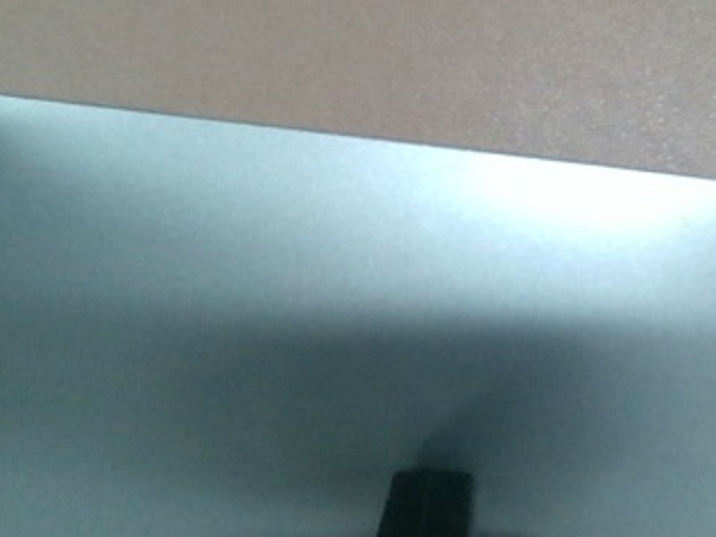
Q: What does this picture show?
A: It shows a close, blurry view of a smooth grey-blue surface beside a brownish one, with a dark gripper tip at the bottom edge.
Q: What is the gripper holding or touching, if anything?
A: Nothing that can be seen.
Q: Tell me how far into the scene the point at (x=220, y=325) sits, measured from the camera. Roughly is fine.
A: about 19 centimetres
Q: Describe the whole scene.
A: A smooth, slightly shiny grey-blue surface fills most of the view, with a bright glare at the upper right and a soft shadow across its lower part. Above its slanted straight edge is a plain brownish surface. A dark gripper tip pokes in from the bottom, and no separate small objects are in view.
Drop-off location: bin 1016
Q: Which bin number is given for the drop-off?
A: Bin 1016
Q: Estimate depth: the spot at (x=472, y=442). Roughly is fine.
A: about 18 centimetres
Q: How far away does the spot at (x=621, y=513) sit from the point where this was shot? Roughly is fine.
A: about 17 centimetres
